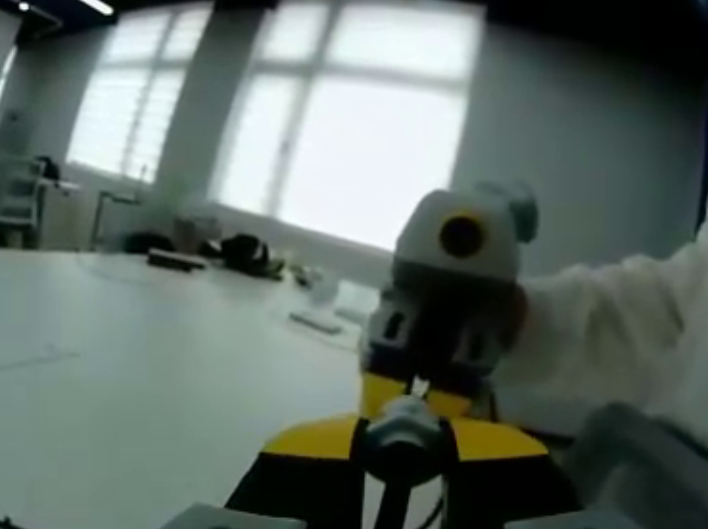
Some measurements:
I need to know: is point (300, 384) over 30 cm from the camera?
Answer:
Yes
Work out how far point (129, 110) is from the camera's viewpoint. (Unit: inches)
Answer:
119.3 in
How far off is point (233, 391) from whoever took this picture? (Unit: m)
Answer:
0.612 m
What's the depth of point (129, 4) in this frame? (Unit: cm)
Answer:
306.3 cm
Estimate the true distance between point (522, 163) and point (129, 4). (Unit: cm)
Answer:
403.4 cm
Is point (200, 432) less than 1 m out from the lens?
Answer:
Yes
